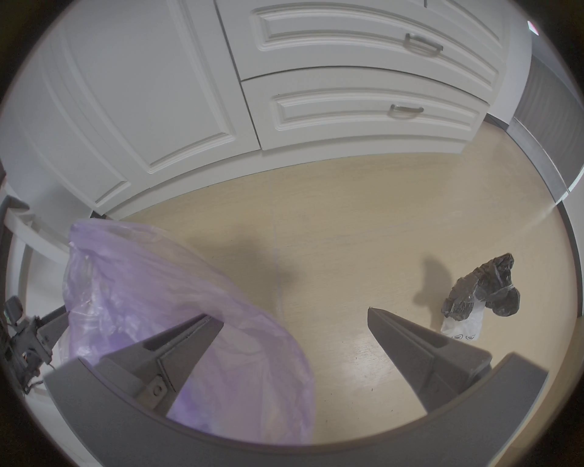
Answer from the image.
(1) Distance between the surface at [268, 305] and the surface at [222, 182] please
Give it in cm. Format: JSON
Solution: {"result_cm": 40.0}
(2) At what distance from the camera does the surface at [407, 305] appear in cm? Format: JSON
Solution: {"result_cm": 25.3}
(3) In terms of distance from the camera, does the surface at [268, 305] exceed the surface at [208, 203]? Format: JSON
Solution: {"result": false}
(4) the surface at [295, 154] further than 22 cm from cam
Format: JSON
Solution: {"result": true}
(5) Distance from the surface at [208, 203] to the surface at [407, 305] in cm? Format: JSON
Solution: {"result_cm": 56.7}
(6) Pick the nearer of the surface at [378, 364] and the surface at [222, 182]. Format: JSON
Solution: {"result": "surface at [378, 364]"}
